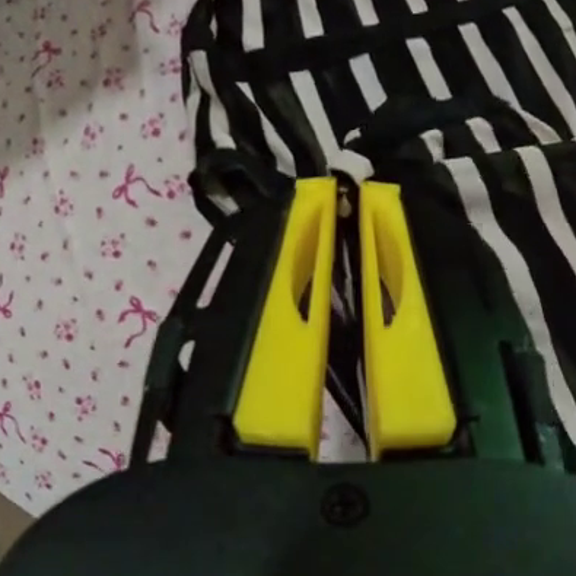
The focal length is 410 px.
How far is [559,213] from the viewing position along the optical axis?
0.808ft

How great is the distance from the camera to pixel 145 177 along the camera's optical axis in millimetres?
293

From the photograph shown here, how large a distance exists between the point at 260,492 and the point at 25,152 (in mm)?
362

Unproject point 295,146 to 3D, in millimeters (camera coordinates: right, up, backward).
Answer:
(4, 95, -266)

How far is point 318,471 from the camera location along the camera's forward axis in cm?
5.9

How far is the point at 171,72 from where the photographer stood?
0.945ft

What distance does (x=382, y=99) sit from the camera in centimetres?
26.4

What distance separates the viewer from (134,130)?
29.3 centimetres

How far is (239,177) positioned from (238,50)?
102 millimetres

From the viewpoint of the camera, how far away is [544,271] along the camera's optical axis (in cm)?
25.2

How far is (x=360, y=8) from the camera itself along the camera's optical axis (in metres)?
0.263

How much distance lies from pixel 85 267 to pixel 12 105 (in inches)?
6.77

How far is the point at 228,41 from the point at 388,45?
123 millimetres

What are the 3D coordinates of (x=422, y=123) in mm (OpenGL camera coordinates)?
(90, 109, -250)

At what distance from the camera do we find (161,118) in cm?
29.0

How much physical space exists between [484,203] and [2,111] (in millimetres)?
417

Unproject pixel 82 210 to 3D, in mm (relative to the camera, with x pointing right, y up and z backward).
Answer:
(-162, 53, -301)

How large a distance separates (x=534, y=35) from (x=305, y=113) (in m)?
0.200
